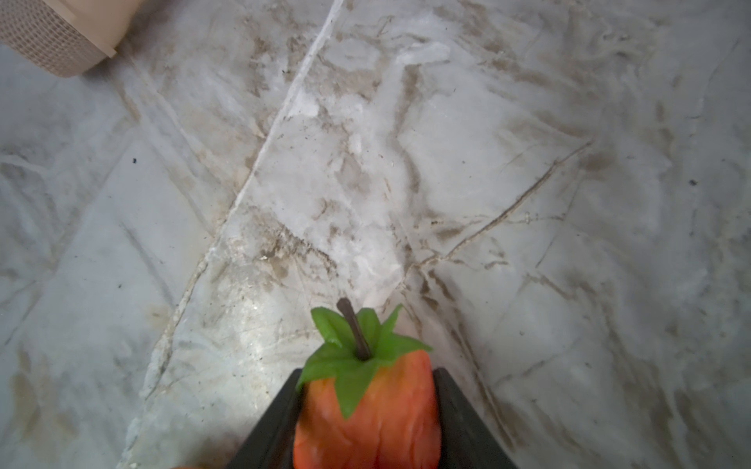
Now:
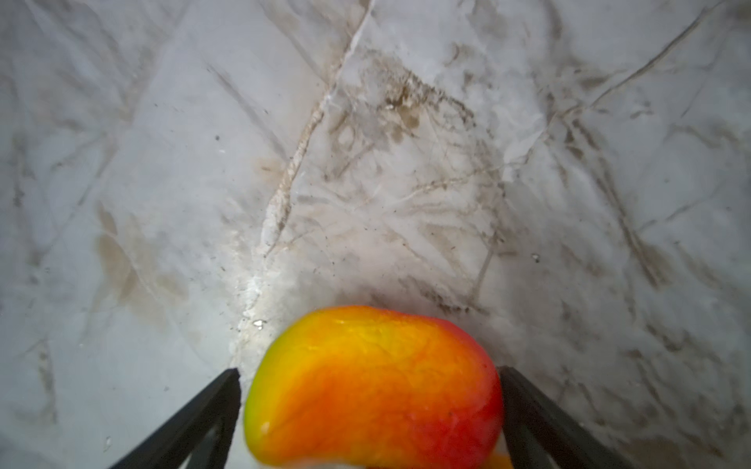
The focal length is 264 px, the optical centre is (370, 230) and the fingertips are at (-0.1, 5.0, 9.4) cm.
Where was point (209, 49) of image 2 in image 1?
[122, 207]
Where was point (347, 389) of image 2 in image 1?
out of view
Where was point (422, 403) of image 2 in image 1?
out of view
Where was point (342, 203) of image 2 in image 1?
[216, 349]
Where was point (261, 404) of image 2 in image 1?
out of view
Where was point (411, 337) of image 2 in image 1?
out of view
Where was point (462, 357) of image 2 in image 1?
out of view
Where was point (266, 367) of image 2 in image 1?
out of view
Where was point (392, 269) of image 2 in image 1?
[255, 416]
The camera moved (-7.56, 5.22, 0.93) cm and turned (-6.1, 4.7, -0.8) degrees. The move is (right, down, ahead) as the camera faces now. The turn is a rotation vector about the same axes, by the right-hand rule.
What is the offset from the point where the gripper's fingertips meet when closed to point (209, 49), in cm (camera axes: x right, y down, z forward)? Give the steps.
In image 1: (122, 207)
Lens distortion: small
Without the rotation = (122, 207) rotated by (6.1, -4.7, 0.8) degrees = (73, 171)
Parallax in x = 73 - 209 = -136 px
Pixels from centre = 73 - 370 = -297 px
Depth = (focal length * move right - pixels from centre * move ahead) / parallax = (264 * (-7.56) - (-297) * 0.93) / (-136) = (-1995.84 - (-276.21)) / (-136) = -1719.63 / (-136) = 12.6 cm
Right of the camera: about -7.7 cm
Down from the camera: about -8.2 cm
Offset = (right, down, depth) - fingertips = (-7.7, -8.2, 12.6) - (-0.1, 5.0, 9.4) = (-7.6, -13.2, 3.2) cm
Between the fingers? no
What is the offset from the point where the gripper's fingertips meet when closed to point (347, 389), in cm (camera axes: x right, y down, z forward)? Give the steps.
In image 1: out of view, so can't triangulate
Depth by eye: about 7.5 cm
Right of the camera: about -0.6 cm
Down from the camera: about 4.3 cm
Offset = (right, down, depth) - fingertips = (-0.6, 4.3, 7.5) - (-0.1, 5.0, 9.4) = (-0.5, -0.7, -1.9) cm
Between the fingers? maybe
